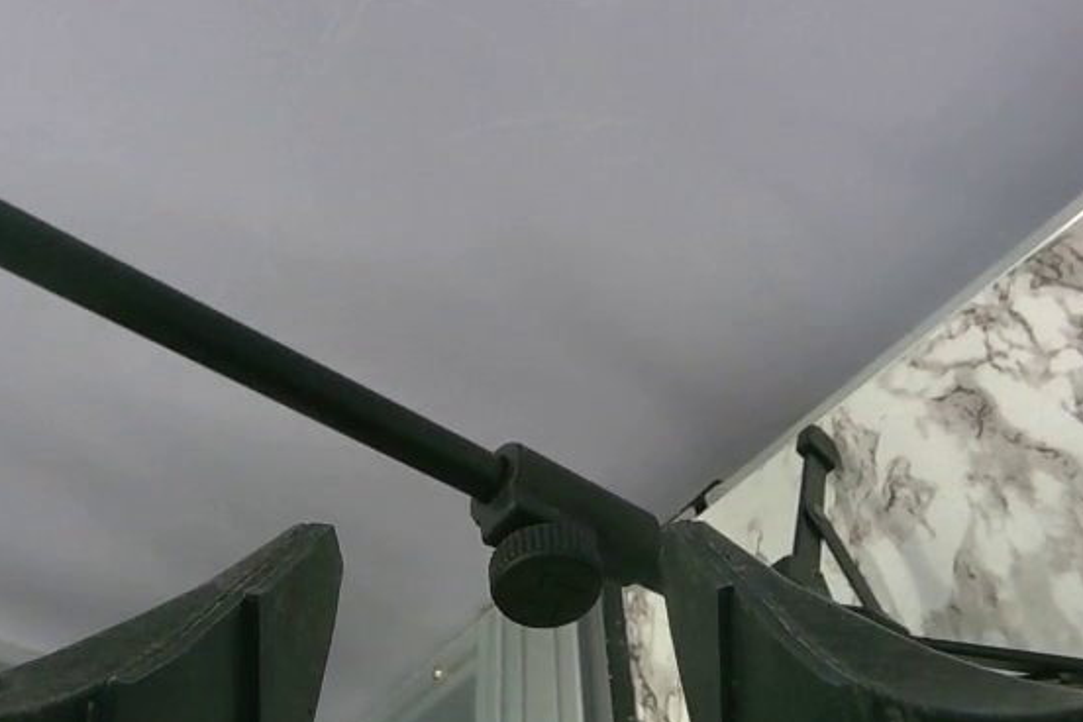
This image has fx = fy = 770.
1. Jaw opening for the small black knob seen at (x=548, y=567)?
2.1 centimeters
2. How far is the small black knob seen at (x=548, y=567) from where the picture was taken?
14.4 centimeters
